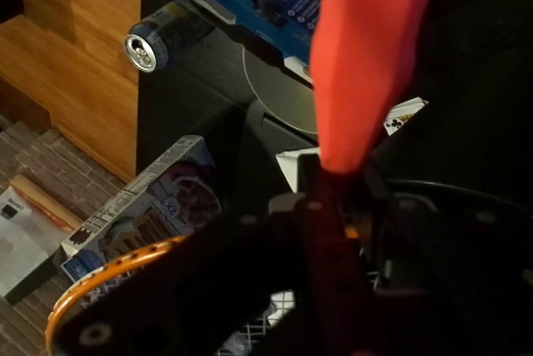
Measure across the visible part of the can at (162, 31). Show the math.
Physical size ≈ 6.3 cm
Edge pixels: (150, 15), (178, 53)
Size in the image = √((178 − 150)² + (53 − 15)²) = 47 px
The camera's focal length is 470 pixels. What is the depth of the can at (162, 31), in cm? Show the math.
Distance = focal length × physical size ÷ size in the image = 470 × 6.3 ÷ 47 = 63.0 cm
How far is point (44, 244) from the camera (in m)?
3.21
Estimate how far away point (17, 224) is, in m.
3.23
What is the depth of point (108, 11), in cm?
224.8
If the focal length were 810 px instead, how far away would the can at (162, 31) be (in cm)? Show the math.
Distance = focal length × physical size ÷ size in the image = 810 × 6.3 ÷ 47 = 108.6 cm
